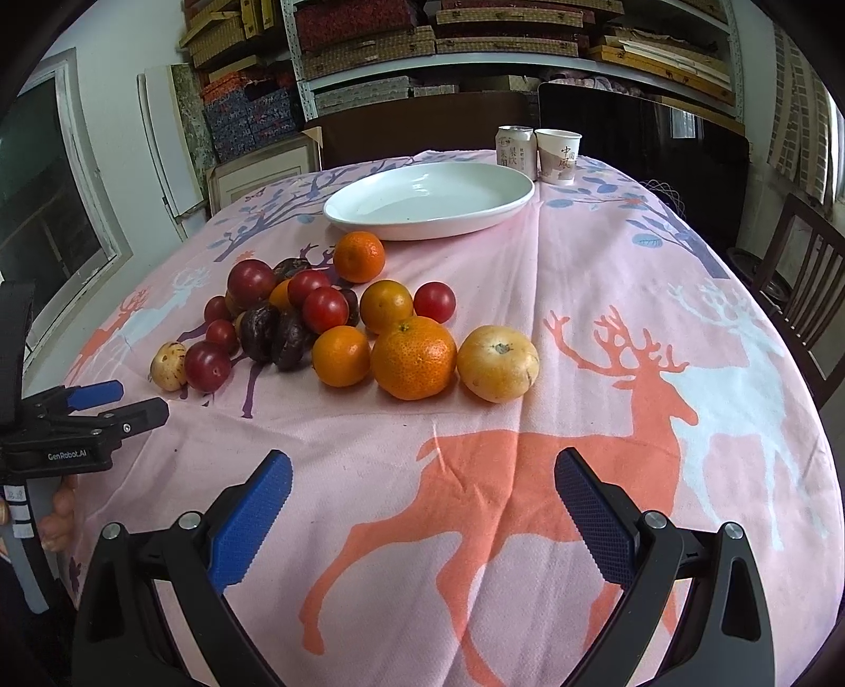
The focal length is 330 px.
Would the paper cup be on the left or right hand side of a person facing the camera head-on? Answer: Left.
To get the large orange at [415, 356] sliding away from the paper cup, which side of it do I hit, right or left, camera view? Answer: Right.
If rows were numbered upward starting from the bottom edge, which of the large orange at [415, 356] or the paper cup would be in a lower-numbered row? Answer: The large orange.
